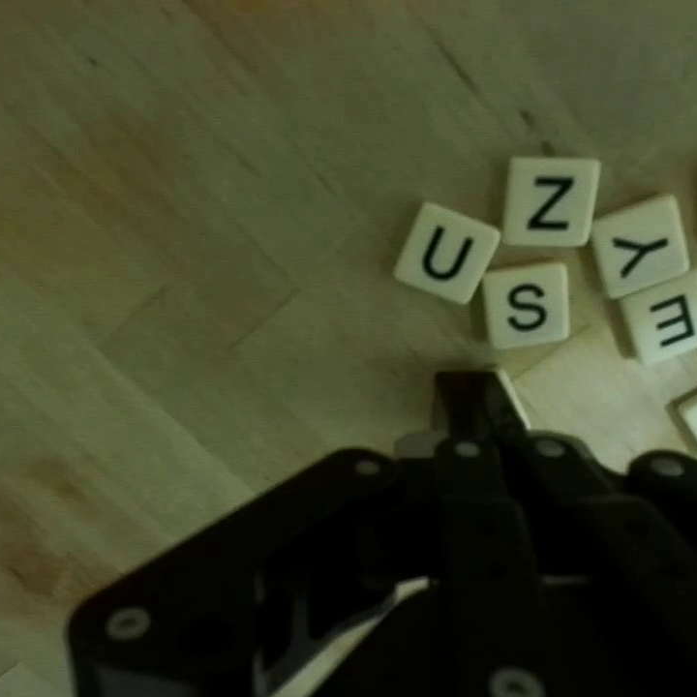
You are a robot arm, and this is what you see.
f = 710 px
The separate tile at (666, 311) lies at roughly 16.3 cm from the camera.
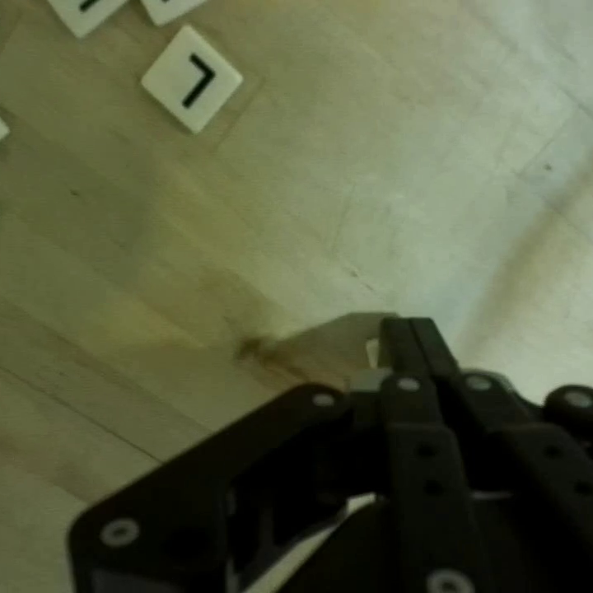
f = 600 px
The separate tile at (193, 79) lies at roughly 15.1 cm from the camera.
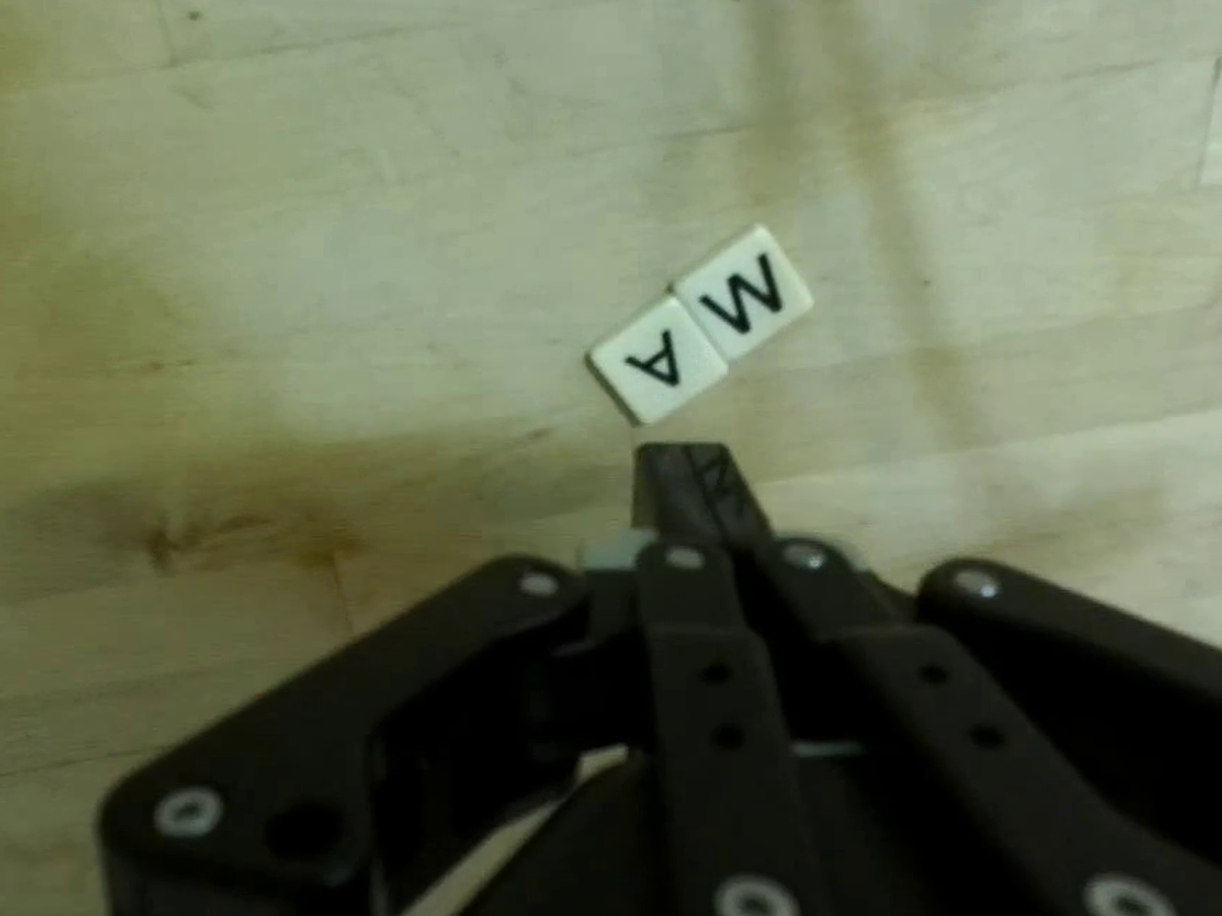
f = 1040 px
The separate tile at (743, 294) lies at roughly 18.6 cm from the camera.
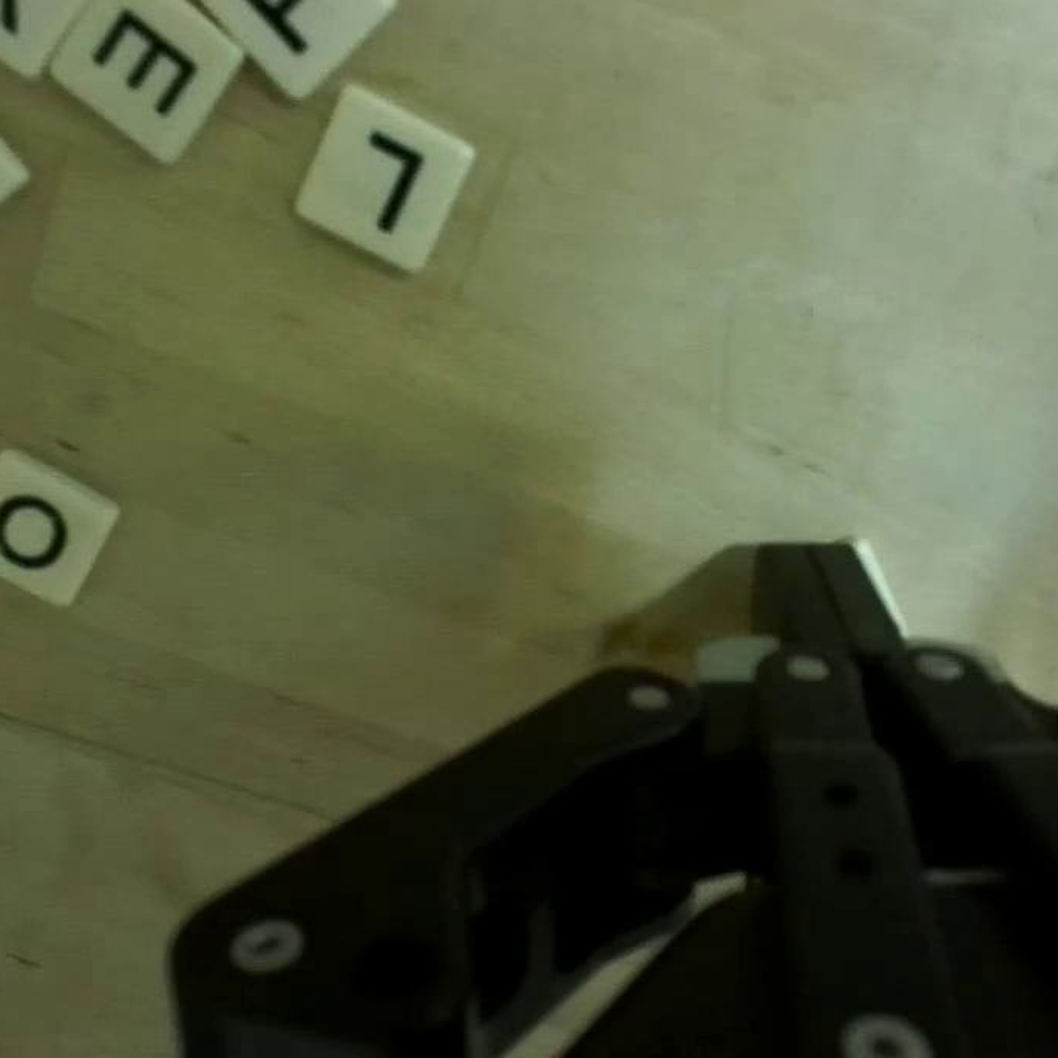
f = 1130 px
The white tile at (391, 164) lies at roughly 15.1 cm from the camera.
